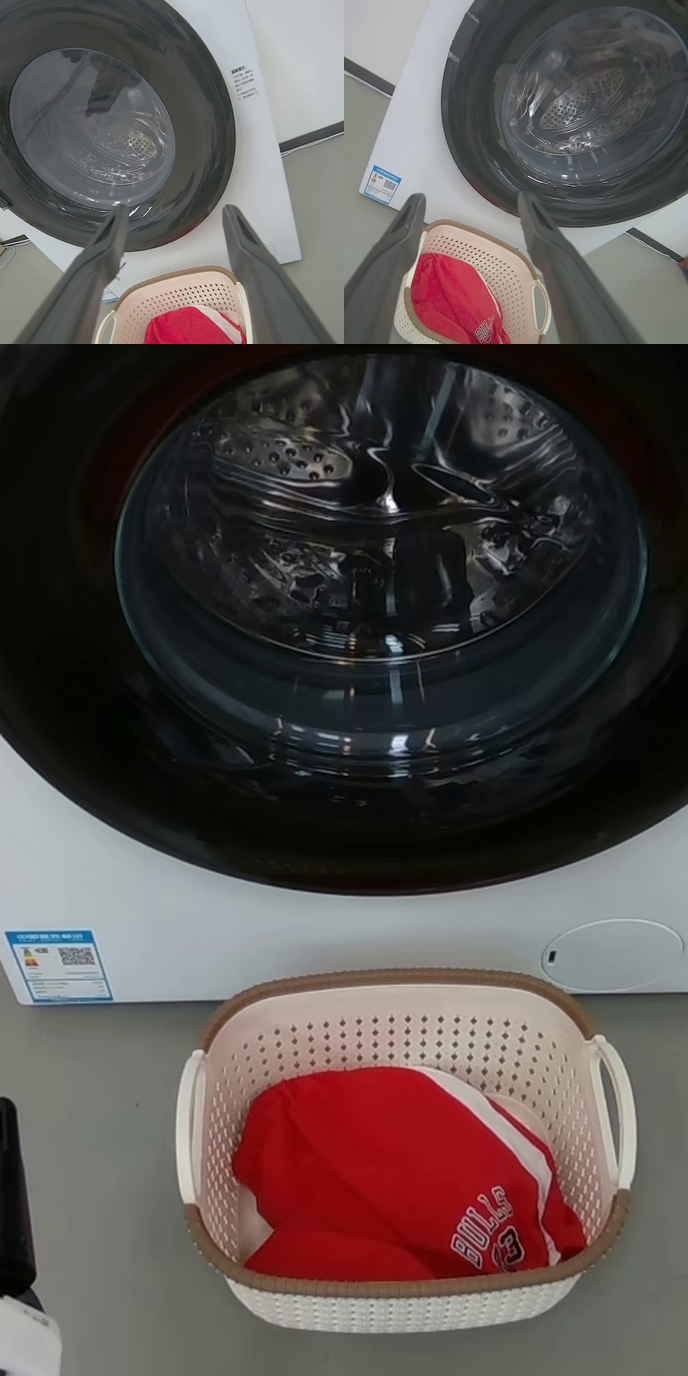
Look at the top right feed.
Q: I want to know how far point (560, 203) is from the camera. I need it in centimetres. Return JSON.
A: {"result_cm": 51.3}
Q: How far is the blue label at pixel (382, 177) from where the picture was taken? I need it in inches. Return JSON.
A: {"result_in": 20.2}
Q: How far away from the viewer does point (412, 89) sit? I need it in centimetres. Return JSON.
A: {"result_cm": 38.5}
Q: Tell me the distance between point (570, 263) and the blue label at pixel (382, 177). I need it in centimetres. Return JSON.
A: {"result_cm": 55.4}
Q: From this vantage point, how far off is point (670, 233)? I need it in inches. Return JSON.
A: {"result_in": 50.8}
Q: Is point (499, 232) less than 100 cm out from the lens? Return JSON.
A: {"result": true}
